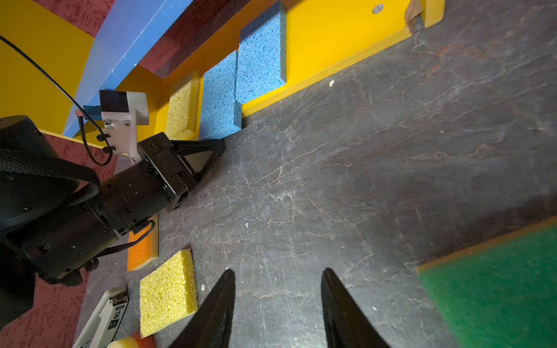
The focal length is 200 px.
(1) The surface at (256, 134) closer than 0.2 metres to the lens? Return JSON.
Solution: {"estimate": false}
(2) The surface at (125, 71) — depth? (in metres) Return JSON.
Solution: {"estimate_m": 0.206}
